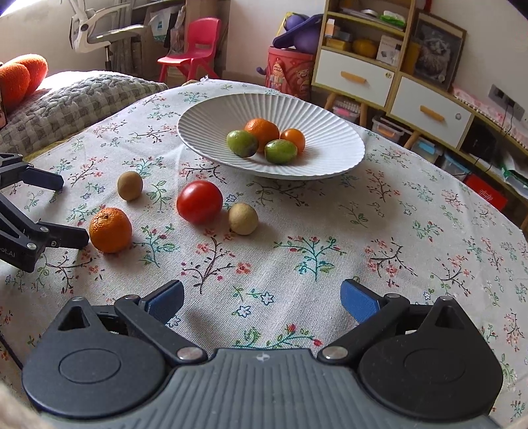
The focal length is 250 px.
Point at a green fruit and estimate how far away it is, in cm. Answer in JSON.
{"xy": [241, 142], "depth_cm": 23.4}
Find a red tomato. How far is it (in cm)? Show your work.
Position in the image: (200, 200)
Edge pixels: (184, 218), (215, 185)
Span in the image = √((215 - 184)² + (218 - 185)²) = 45 px
Real span ≈ 3.6 cm
Distance = focal length · real span / span in the image = 250 · 3.6 / 45 = 20.0 cm
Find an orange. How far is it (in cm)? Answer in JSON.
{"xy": [111, 228], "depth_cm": 15.4}
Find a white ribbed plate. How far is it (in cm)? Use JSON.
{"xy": [334, 149], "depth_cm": 26.4}
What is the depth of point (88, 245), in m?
0.167
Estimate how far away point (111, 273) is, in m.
0.154
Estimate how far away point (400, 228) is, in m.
0.223
